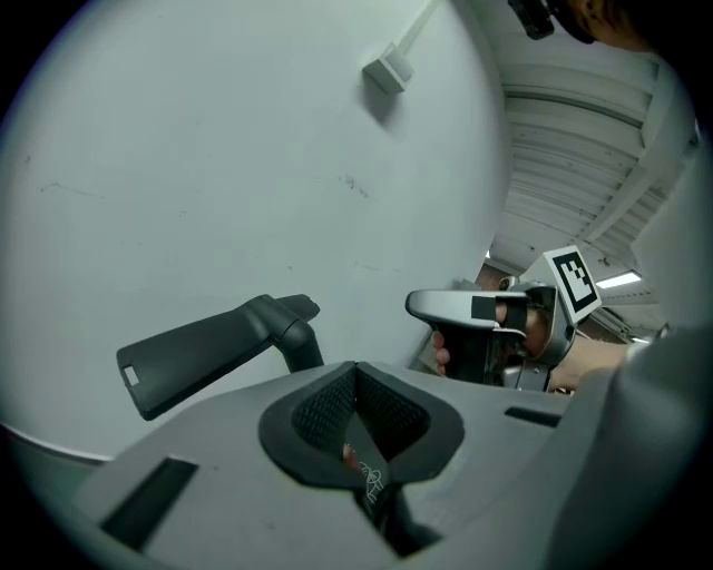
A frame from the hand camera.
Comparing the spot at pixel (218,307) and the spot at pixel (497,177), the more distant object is the spot at pixel (497,177).
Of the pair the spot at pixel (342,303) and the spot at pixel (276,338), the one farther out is the spot at pixel (342,303).
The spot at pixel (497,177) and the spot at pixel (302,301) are 1626 millimetres apart.
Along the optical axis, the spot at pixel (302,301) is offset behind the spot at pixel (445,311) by 147 millimetres.
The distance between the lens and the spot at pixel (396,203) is 395 millimetres.
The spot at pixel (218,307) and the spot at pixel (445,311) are 318 millimetres apart.
